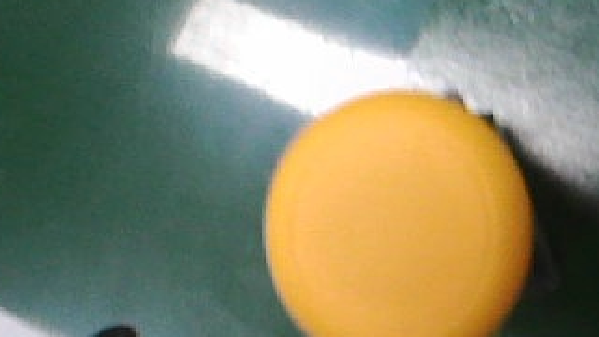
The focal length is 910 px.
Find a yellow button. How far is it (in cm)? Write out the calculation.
Position in the image: (400, 218)
Endpoints: (279, 293), (520, 172)
Size in pixels = sqrt((520 - 279)^2 + (293 - 172)^2) = 270 px
Real size ≈ 3.9 cm
Depth = focal length * real size / size in pixels = 910 * 3.9 / 270 = 13.1 cm
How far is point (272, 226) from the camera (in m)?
0.13
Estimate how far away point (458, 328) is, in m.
0.12
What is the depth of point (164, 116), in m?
0.21
